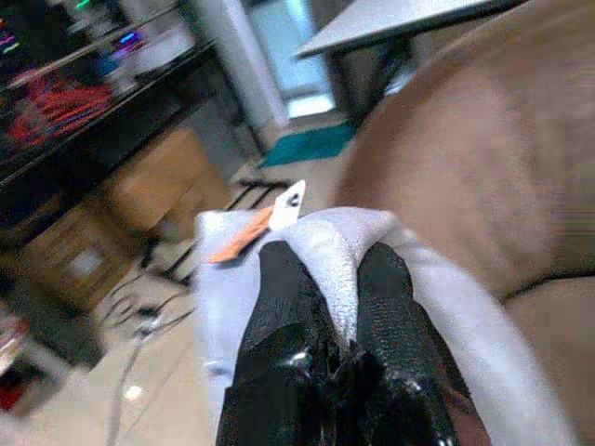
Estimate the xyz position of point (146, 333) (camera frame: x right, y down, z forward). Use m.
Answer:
(-0.547, 0.411, 1.362)

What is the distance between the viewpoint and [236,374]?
61mm

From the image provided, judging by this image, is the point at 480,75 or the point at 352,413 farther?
the point at 480,75

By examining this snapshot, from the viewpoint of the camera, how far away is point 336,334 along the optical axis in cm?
6.3

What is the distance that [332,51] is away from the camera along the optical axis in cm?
81.2

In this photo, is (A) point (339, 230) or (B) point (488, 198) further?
(B) point (488, 198)

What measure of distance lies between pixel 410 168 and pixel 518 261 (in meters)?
0.22

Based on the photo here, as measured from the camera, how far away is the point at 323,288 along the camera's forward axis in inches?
2.68

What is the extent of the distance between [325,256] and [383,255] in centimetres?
1.3

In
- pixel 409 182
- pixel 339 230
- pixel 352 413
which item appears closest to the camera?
pixel 352 413

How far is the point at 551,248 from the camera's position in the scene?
1.767 ft

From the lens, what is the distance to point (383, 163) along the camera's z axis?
0.48 meters

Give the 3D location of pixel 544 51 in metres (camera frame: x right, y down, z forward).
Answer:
(0.312, -0.213, 0.481)

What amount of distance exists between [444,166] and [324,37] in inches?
20.67

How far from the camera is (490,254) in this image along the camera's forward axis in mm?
522

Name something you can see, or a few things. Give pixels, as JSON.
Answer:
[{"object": "orange-and-white tag", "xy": [264, 221]}]

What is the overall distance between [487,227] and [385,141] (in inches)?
7.11

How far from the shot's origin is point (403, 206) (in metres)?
0.47
